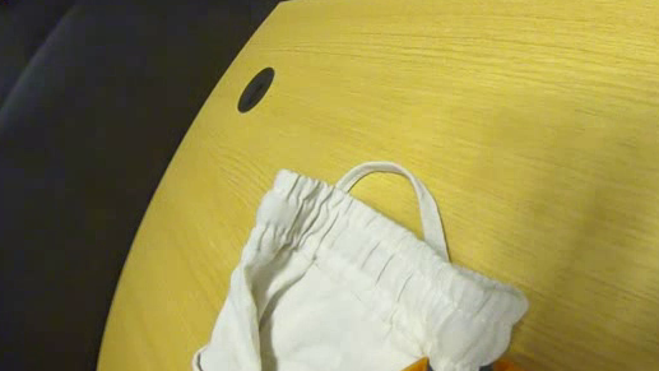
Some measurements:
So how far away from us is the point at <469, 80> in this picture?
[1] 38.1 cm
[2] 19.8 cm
2
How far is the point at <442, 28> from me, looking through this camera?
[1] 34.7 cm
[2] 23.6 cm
2
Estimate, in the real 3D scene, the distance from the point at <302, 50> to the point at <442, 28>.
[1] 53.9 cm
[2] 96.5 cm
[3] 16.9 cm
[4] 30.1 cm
3
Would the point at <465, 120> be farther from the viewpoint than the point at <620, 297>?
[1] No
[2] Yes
2
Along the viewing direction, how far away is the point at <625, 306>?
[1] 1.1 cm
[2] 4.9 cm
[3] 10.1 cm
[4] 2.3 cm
3
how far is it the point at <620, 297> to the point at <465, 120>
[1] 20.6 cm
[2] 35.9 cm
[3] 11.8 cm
3
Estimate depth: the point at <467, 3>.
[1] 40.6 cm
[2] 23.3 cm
2
